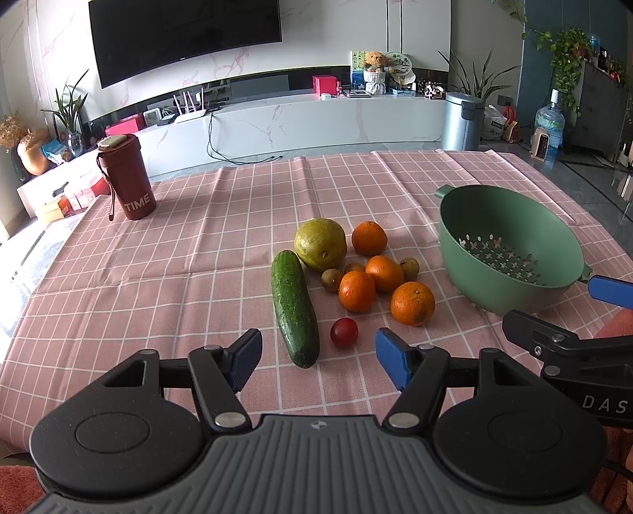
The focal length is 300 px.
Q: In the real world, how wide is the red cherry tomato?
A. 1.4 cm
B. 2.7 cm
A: B
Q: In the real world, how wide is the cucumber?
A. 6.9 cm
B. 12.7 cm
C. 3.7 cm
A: C
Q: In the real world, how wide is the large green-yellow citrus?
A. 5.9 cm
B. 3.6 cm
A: A
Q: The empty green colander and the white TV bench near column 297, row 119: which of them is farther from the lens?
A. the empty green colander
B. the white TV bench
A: B
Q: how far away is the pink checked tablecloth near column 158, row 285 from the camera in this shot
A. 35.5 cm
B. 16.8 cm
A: A
